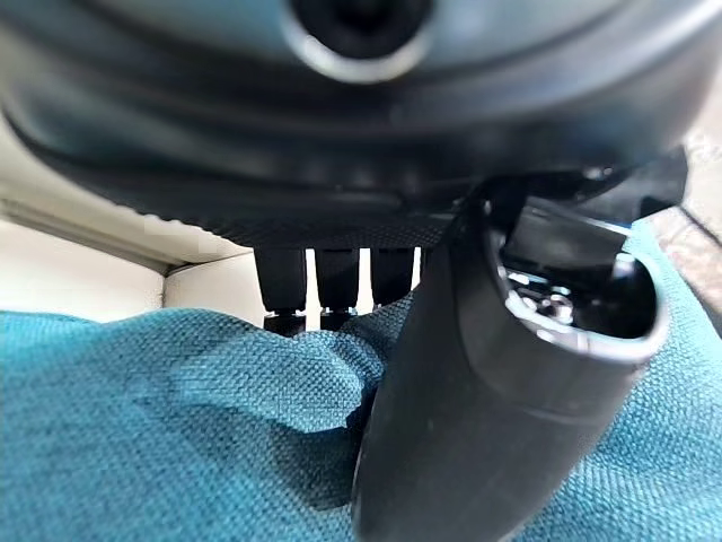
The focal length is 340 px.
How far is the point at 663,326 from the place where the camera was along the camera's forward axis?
67 millimetres

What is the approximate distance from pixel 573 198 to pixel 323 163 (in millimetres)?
51

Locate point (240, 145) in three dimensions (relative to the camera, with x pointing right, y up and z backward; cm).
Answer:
(-2.5, 2.5, -6.2)

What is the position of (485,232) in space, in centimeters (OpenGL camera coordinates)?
(2.2, 1.1, -7.1)

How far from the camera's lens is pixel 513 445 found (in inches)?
2.88

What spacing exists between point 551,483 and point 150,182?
0.358ft

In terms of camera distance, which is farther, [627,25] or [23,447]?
[23,447]

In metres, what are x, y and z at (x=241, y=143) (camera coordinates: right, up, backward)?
(-0.025, 0.025, -0.062)

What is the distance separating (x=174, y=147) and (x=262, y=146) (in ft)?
0.052

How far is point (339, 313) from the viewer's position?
0.529 feet

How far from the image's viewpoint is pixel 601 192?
2.83 inches

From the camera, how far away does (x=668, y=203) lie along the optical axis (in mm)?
74

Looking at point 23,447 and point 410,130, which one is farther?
point 23,447

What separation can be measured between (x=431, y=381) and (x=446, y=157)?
0.159ft

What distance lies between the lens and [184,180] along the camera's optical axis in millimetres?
67

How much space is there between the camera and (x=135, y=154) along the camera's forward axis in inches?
2.48

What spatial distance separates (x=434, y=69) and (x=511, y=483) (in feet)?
0.281

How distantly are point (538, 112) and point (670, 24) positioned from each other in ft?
0.068

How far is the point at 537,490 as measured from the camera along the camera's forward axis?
8.0cm

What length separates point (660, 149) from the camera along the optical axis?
6.8cm

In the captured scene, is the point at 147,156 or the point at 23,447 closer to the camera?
the point at 147,156
